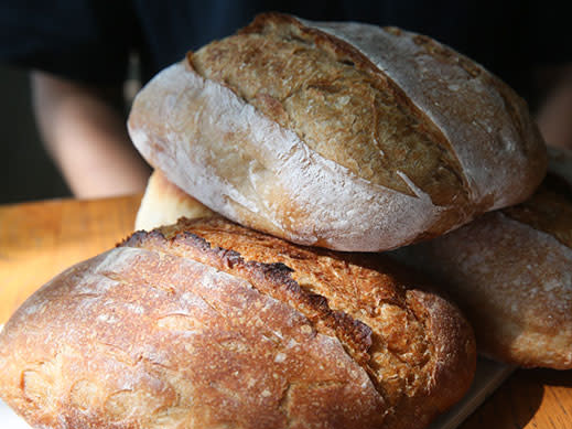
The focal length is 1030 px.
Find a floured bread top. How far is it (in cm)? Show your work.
Position in the image: (340, 132)
Edge pixels: (131, 113), (544, 156)
Size in pixels = sqrt((544 - 131)^2 + (156 - 113)^2) = 415 px
True size: about 23.8 cm
Distance from the camera = focal length * true size / size in pixels = 1030 * 23.8 / 415 = 59.1 cm
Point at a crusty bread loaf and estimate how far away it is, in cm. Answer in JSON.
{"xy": [231, 357], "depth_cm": 52.6}
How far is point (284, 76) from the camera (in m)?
0.60
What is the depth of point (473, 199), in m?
0.59
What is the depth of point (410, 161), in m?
0.57
